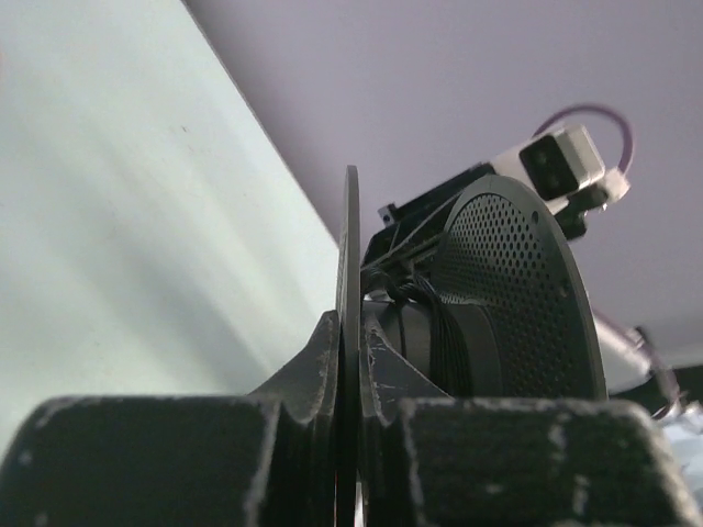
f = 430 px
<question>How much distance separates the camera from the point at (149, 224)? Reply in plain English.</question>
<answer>Maybe 52.0 cm.</answer>
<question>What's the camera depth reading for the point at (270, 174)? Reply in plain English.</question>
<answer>It's 75.1 cm away.</answer>
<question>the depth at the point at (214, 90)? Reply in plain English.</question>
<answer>About 69.3 cm.</answer>
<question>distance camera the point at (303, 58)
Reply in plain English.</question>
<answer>The depth is 75.4 cm.</answer>
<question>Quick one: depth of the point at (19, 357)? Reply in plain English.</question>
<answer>The camera is 37.2 cm from the point at (19, 357).</answer>
